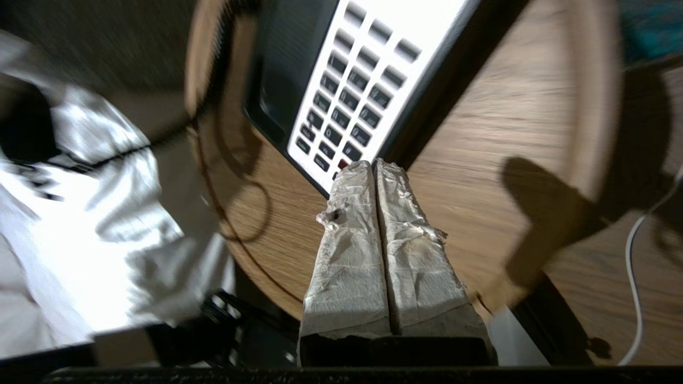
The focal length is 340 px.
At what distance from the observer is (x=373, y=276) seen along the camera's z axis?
0.081m

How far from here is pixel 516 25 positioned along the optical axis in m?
0.189

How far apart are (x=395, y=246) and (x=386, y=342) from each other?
1.06 inches

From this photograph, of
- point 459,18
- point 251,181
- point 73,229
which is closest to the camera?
point 459,18

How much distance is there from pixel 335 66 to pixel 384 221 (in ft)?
0.522

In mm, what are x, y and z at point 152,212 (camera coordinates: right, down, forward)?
(-365, 40, 662)

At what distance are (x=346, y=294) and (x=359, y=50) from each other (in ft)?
0.568

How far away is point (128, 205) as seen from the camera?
651 mm

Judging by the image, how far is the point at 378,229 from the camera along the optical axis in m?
0.094

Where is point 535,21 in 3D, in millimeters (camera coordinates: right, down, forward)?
(106, -93, 183)

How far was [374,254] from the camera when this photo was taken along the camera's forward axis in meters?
0.086

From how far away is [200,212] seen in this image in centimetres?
77.7

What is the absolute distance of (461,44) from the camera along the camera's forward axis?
186mm

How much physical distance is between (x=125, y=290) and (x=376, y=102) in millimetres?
726

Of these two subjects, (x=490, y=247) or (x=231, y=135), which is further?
(x=231, y=135)

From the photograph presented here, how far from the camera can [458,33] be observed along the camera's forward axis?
0.177m

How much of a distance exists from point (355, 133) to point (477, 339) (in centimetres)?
18.0

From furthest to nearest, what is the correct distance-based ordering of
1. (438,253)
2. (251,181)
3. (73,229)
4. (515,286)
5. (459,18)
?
(73,229)
(251,181)
(515,286)
(459,18)
(438,253)

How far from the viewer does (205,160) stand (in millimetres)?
419

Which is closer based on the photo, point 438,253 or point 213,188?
point 438,253

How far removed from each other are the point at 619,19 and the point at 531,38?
4.0 cm

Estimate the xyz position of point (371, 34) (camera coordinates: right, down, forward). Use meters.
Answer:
(0.018, -0.093, 0.201)

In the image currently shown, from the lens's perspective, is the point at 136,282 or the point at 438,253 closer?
the point at 438,253
